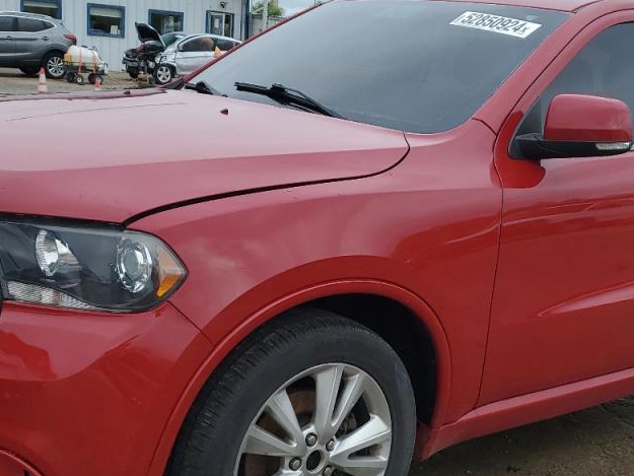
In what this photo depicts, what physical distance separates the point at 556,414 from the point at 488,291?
0.69m

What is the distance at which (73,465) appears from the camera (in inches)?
94.3

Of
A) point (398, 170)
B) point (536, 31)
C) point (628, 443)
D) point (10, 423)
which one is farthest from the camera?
point (628, 443)

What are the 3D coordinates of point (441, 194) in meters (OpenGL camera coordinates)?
(0.36, 0.13, -2.94)

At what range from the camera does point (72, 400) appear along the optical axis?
2.35 meters

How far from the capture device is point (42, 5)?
32641 millimetres

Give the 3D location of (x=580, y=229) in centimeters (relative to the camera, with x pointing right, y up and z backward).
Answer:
(87, 3, -330)

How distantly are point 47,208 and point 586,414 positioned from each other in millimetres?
2928

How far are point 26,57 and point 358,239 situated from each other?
25556 mm

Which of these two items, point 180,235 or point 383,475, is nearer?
point 180,235

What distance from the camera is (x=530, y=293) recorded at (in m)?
3.19

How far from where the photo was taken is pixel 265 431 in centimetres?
265

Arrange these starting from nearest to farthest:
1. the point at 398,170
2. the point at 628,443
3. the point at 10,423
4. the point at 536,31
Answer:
the point at 10,423
the point at 398,170
the point at 536,31
the point at 628,443

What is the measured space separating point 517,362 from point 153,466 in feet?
4.30

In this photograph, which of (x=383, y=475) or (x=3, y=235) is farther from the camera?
(x=383, y=475)

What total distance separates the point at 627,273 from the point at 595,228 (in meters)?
0.28

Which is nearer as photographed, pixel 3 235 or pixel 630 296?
pixel 3 235

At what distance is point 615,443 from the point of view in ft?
13.7

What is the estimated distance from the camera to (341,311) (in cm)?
288

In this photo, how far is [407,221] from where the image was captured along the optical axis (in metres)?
2.84

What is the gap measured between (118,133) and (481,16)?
4.87 ft

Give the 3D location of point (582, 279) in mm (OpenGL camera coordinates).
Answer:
(890, -139, -3344)

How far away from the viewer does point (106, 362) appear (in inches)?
92.6
